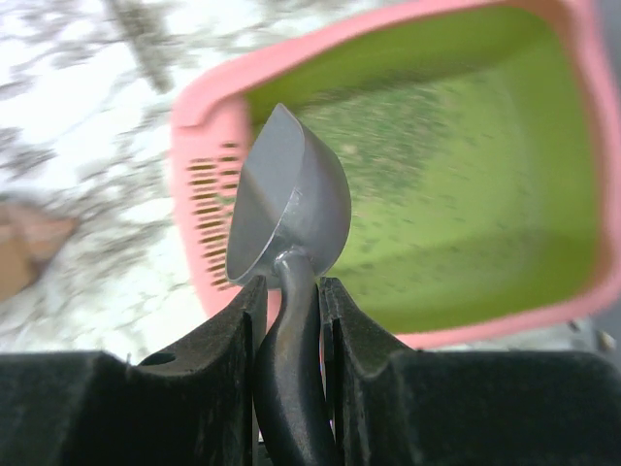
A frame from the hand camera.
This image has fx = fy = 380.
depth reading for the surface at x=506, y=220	39.0 cm.
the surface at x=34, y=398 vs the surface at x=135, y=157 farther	The surface at x=135, y=157.
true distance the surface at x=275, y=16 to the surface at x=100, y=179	27.7 cm.
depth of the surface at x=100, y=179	45.4 cm.
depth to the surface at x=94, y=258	46.3 cm.
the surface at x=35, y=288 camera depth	47.8 cm.
